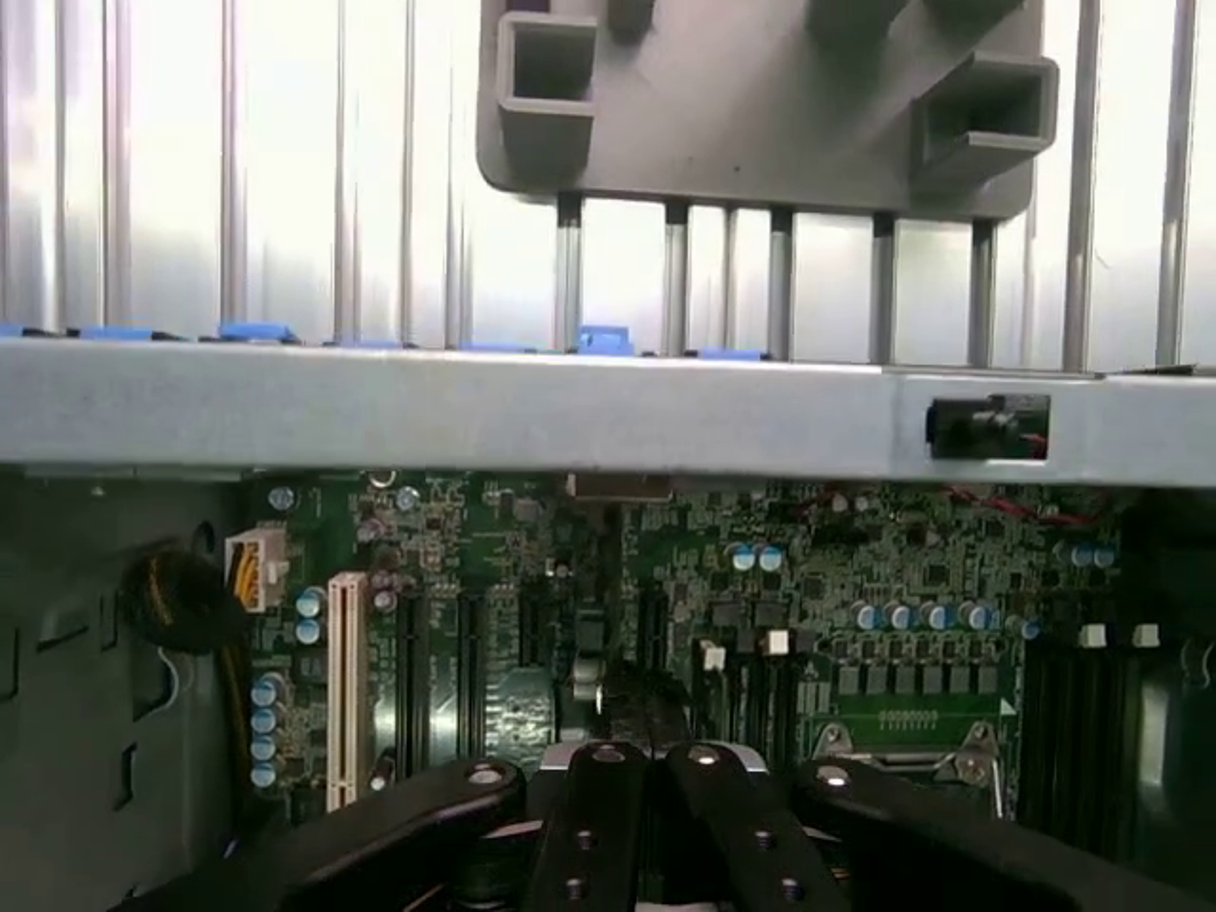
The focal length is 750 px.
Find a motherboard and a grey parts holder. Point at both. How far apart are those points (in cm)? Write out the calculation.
Motherboard: pixel (855, 572), depth ≈ 26.6 cm
Grey parts holder: pixel (762, 116), depth ≈ 27.2 cm
Offset in the image plane ≈ 16.9 cm
Depth offset = 27.2 − 26.6 = 0.6 cm
Straight-line distance = √(offset in the image plane² + depth offset²) = √(16.9² + 0.6²) = 16.9 cm
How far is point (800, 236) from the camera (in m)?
0.281
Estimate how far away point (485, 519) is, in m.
0.256
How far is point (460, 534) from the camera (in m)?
0.255
